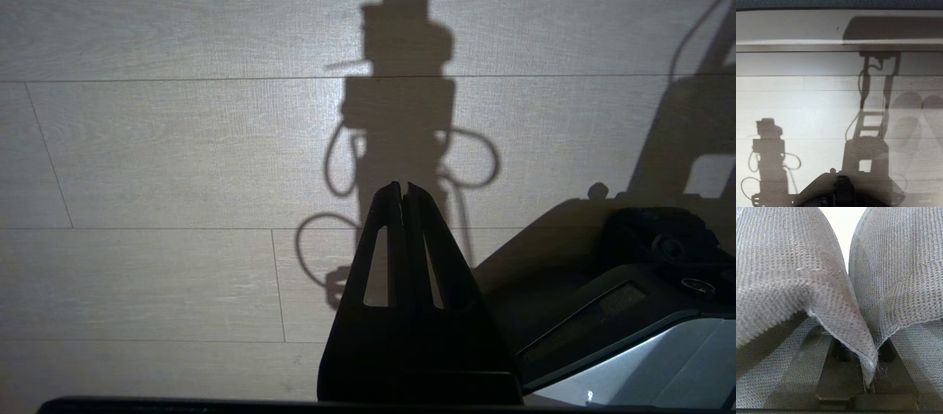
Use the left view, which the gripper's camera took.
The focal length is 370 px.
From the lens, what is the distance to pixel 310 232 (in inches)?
20.50

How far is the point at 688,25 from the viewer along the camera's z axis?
1.377 ft

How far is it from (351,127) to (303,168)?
82 millimetres

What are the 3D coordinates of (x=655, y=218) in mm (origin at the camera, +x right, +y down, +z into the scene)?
(324, 8, 423)

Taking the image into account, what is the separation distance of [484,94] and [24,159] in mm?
607

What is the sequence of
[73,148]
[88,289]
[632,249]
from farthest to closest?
[88,289] → [73,148] → [632,249]

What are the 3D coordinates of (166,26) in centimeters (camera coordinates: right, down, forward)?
(-23.6, -21.5, 43.1)

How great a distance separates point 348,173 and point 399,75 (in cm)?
13.6

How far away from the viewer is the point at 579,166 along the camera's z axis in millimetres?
481

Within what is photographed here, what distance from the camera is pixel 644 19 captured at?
0.419 m

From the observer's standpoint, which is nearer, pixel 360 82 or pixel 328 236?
pixel 360 82

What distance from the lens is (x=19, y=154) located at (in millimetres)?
494

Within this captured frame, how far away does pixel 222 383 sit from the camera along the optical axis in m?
0.629

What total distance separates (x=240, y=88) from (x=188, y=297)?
1.067 ft

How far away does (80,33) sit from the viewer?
1.433 feet

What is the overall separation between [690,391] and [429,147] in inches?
13.32

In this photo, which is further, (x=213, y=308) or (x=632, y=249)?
(x=213, y=308)

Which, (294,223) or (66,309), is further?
(66,309)

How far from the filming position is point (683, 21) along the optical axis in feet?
1.372

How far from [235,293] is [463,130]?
0.402 m

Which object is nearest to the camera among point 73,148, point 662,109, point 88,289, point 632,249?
point 632,249

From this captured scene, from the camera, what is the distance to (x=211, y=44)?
0.437m

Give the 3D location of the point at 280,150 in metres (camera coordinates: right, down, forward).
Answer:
(-0.115, -0.078, 0.481)
